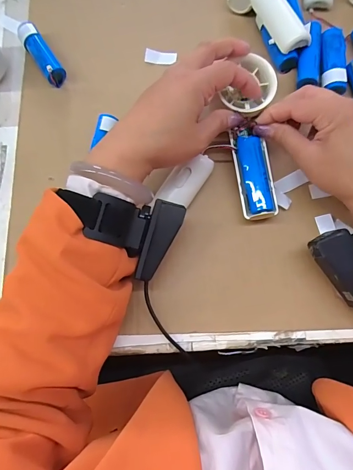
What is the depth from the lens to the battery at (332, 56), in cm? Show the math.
Opposite edges: (334, 26), (334, 91)
Physical size parallel to the image plane ~ 6.9 cm
Size in the image = 91 - 26 = 65 px
Focal length ~ 330 px
Distance from the camera = focal length * physical size / size in the image = 330 * 6.9 / 65 = 35.0 cm
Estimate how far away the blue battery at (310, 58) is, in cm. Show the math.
Opposite edges: (310, 22), (307, 84)
Physical size parallel to the image plane ~ 6.7 cm
Size in the image = sqrt((310 - 307)**2 + (84 - 22)**2) = 62 px
Distance from the camera = focal length * physical size / size in the image = 330 * 6.7 / 62 = 35.7 cm
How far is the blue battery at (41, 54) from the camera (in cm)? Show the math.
Opposite edges: (21, 23), (62, 85)
Physical size parallel to the image plane ~ 8.2 cm
Size in the image = sqrt((62 - 21)**2 + (85 - 23)**2) = 74 px
Distance from the camera = focal length * physical size / size in the image = 330 * 8.2 / 74 = 36.6 cm
